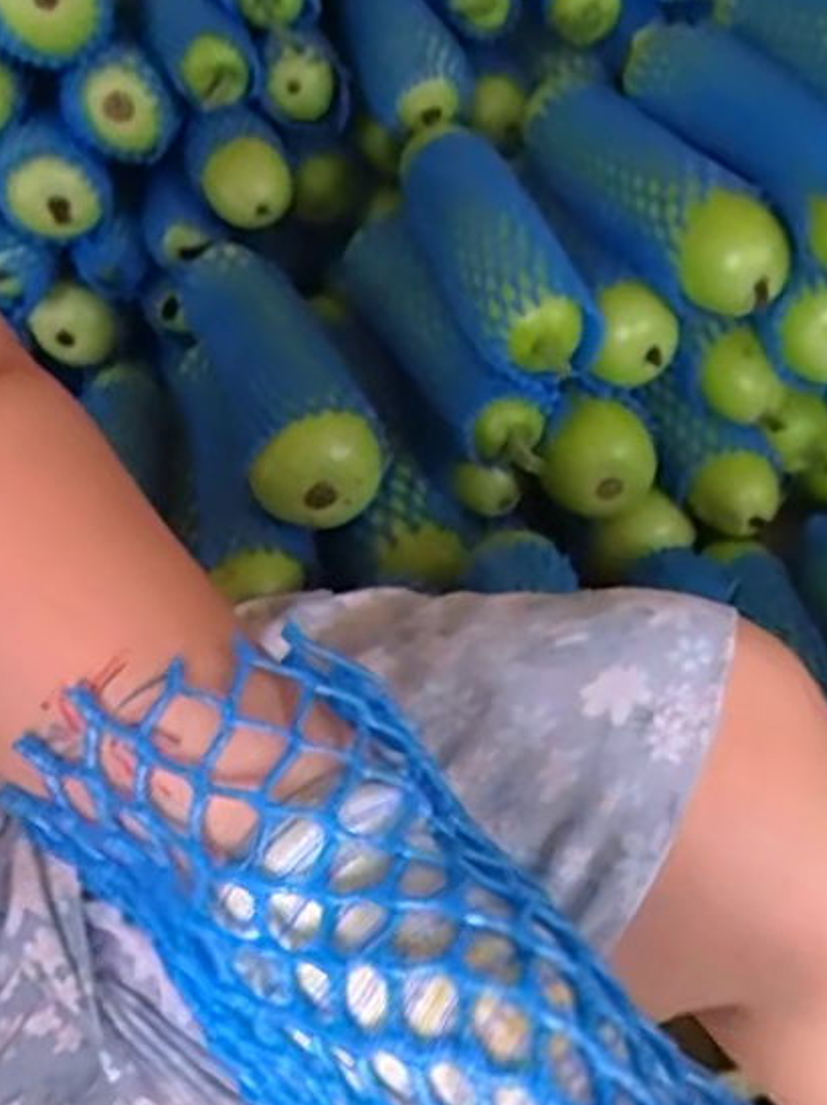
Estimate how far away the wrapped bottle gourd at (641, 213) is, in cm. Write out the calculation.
Edges: (540, 90), (775, 299)
True size: about 20.7 cm
Apparent size = sqrt((775 - 540)^2 + (299 - 90)^2) = 314 px
Focal length: about 1130 px
Depth = focal length * true size / apparent size = 1130 * 20.7 / 314 = 74.5 cm
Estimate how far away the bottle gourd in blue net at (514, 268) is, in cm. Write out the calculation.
Edges: (425, 134), (566, 378)
True size: about 18.3 cm
Apparent size = sqrt((566 - 425)^2 + (378 - 134)^2) = 282 px
Depth = focal length * true size / apparent size = 1130 * 18.3 / 282 = 73.3 cm
